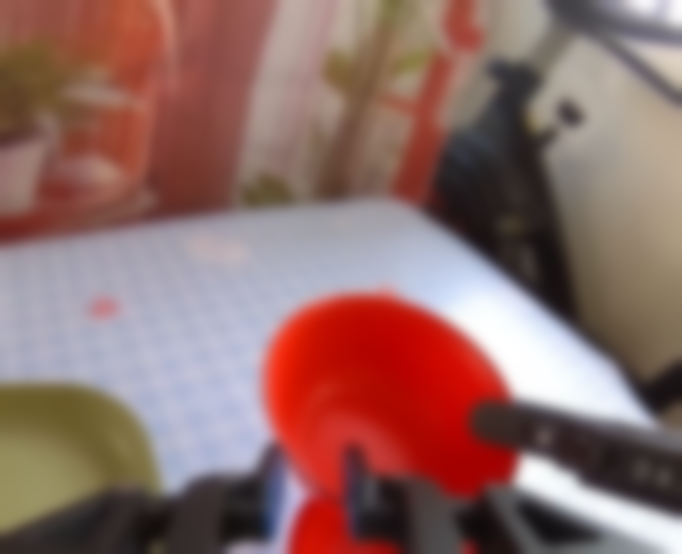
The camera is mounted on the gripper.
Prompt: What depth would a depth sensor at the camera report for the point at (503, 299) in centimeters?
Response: 53.2

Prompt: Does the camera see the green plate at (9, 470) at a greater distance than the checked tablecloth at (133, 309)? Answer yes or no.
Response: no

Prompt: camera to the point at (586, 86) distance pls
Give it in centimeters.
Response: 93.2

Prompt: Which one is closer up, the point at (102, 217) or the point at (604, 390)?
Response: point at (604, 390)

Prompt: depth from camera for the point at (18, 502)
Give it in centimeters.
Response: 19.0

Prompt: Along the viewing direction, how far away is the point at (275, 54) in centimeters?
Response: 54.6

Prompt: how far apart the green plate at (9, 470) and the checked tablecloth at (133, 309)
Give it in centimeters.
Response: 17.5

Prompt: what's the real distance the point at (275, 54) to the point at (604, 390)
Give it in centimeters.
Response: 56.2

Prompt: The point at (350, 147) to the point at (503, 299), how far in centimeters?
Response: 33.9

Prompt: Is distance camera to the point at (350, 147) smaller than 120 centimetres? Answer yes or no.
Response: yes

